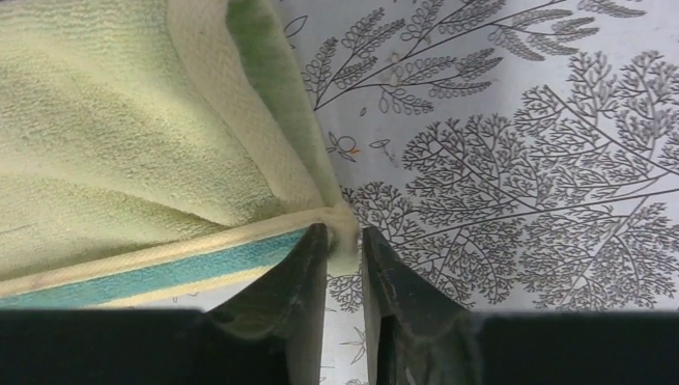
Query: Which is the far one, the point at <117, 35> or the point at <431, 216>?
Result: the point at <431, 216>
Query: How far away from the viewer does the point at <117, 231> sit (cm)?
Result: roughly 15.9 centimeters
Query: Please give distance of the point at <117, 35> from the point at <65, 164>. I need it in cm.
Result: roughly 5.1 centimeters
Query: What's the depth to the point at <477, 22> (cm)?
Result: roughly 12.5 centimeters
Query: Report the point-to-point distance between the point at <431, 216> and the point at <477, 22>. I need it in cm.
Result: roughly 6.6 centimeters
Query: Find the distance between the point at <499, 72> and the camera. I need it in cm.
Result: roughly 13.2 centimeters
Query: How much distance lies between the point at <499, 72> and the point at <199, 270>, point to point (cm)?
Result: roughly 11.7 centimeters
